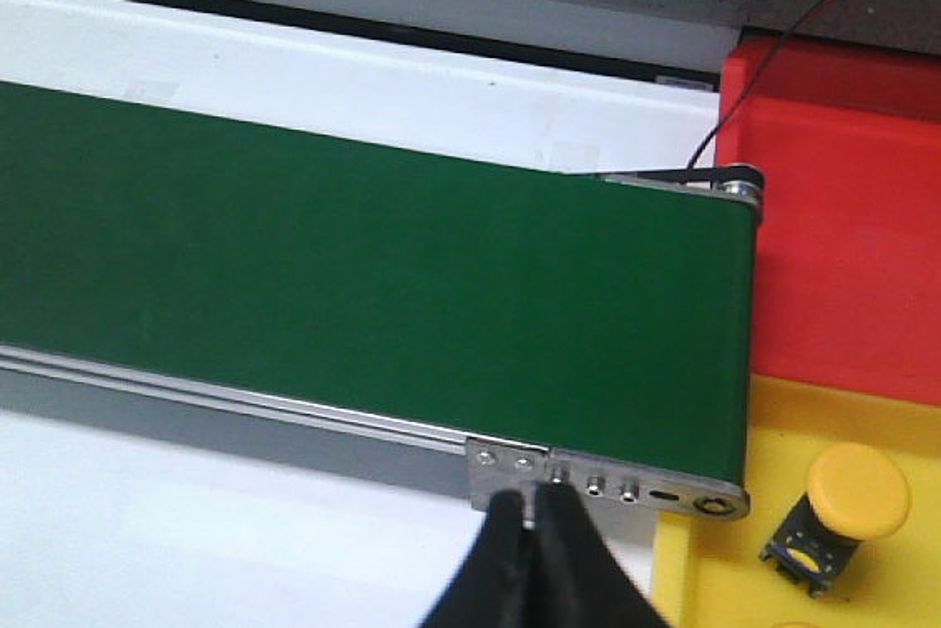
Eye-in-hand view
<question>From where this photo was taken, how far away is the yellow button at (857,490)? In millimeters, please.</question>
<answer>Close to 308 millimeters.</answer>
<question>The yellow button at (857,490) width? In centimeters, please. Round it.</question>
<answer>I'd put it at 4 centimeters.</answer>
